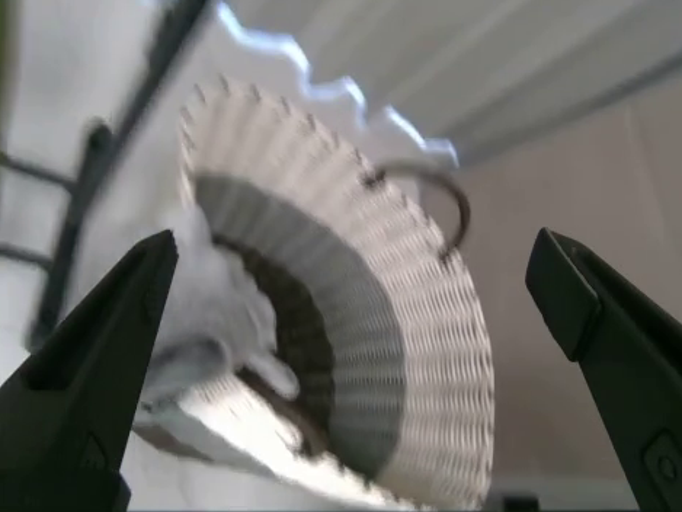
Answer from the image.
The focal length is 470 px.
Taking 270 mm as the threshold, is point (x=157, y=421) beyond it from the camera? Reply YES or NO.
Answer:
YES
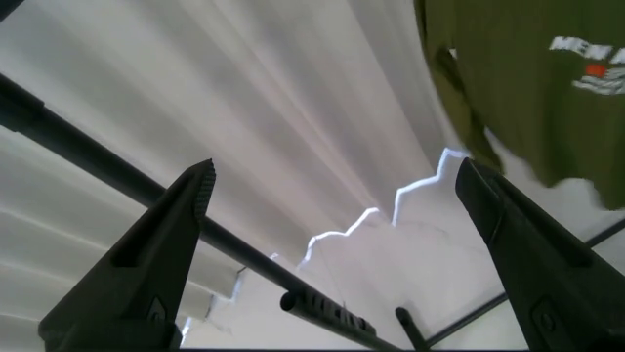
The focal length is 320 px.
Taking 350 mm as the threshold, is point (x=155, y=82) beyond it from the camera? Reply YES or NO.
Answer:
YES
